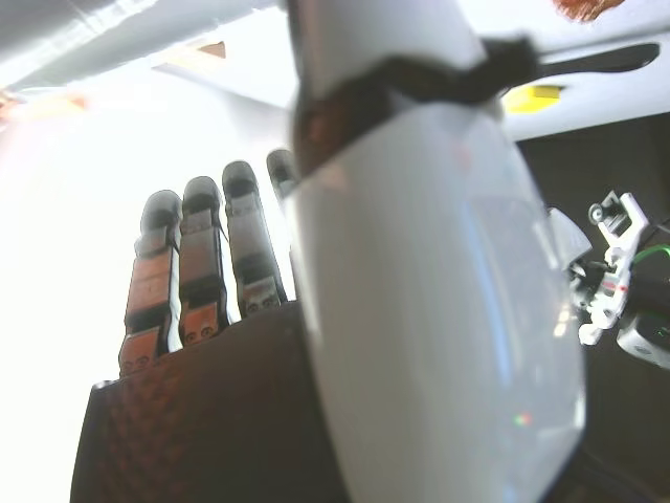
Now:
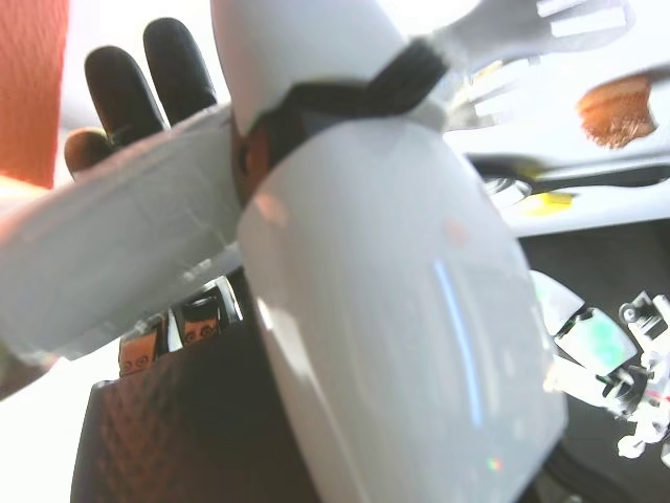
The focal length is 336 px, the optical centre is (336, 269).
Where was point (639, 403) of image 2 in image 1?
[595, 294]
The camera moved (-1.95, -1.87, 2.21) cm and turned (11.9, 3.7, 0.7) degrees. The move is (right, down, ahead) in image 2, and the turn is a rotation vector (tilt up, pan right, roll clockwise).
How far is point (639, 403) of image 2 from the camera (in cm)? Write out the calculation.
In image 1: (595, 294)
Lens distortion: too large to triangulate
Estimated depth ≈ 15.7 cm
